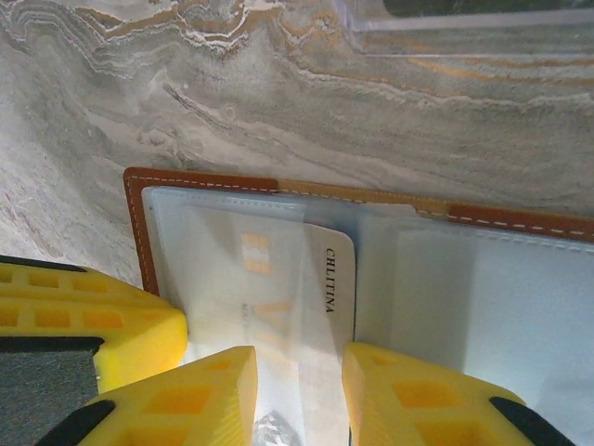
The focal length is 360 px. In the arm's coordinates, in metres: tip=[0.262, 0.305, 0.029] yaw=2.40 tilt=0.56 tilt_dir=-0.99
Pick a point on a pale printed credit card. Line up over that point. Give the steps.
Pale printed credit card: pixel (266, 283)
Going straight down, the gripper lands at: (317, 343)
Offset right in the picture ≈ -0.015 m
Offset up in the picture ≈ 0.015 m
Picture right, in the arm's axes = (cos(yaw), sin(yaw)) = (cos(2.40), sin(2.40)) = (-0.737, 0.675)
Picture up, in the arm's axes = (-sin(yaw), cos(yaw)) = (-0.675, -0.737)
Move = offset right · picture right + offset up · picture up = -0.015 · (-0.737, 0.675) + 0.015 · (-0.675, -0.737) = (0.001, -0.021) m
Goal = tip + move = (0.262, 0.305) + (0.001, -0.021) = (0.263, 0.284) m
Distance to move = √(0.001² + (-0.021)²) = 0.021 m
Lined up before the move (within 0.02 m)? 0.021 ≥ 0.02, so no
